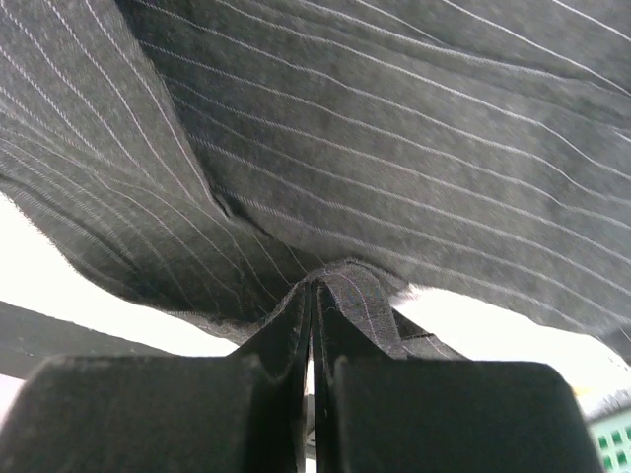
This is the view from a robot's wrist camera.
Tell me if the spot at (275, 61) is farther away than the spot at (247, 436). True or false?
True.
For this image, determine the depth of the spot at (520, 37). Report lengths in m.
About 0.121 m from the camera.
I'd like to know the distance between the spot at (389, 232) and the spot at (303, 106). Report lengths in m.
Just about 0.065 m.
How far away does the spot at (389, 232) sit from the point where this was shot? Report lengths in m.
0.171 m, roughly.
Compared with the spot at (167, 35), is the spot at (48, 252) farther from the camera? True or false?
True.
